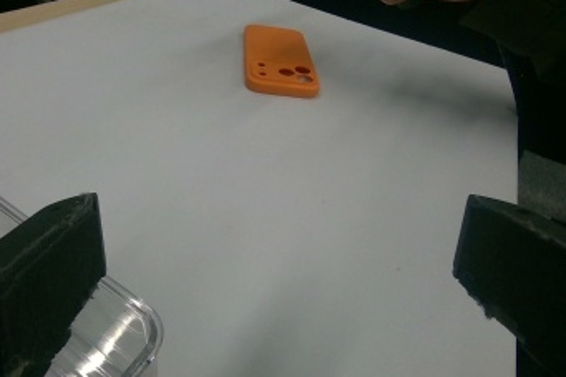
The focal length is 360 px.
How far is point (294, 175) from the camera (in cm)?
27.8
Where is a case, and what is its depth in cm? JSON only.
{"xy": [281, 60], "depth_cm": 38.8}
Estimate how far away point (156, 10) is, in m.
0.470
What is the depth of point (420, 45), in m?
0.513
